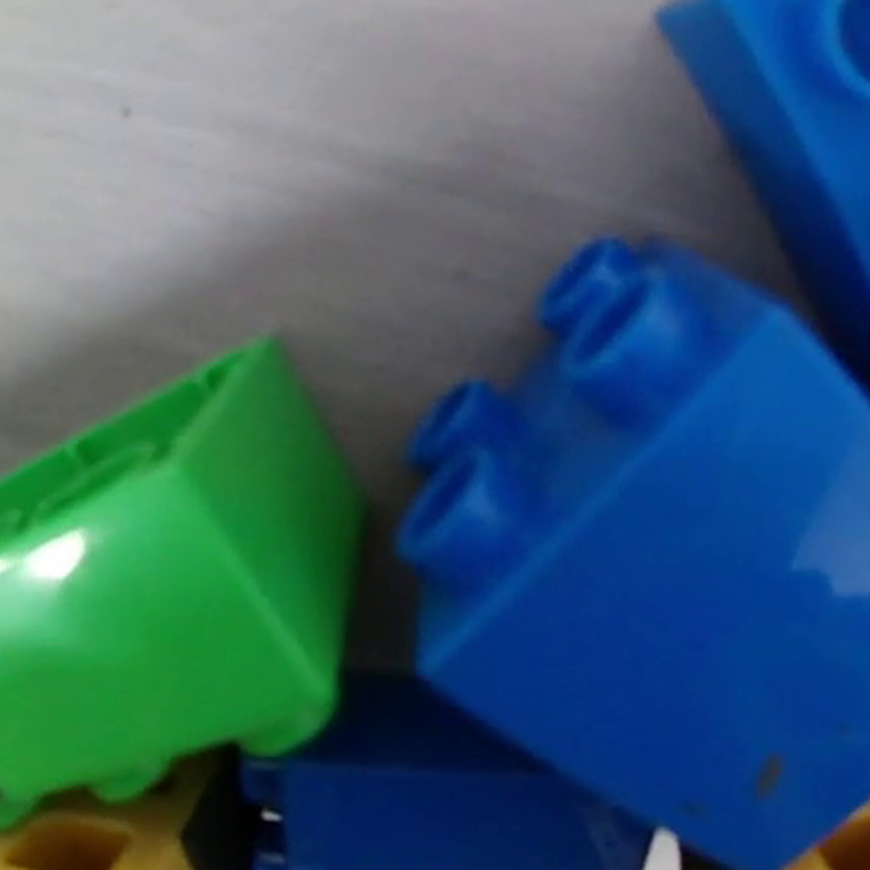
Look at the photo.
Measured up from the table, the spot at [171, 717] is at 32 mm.
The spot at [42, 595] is 32 mm above the table.
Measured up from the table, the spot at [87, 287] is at 0 mm.
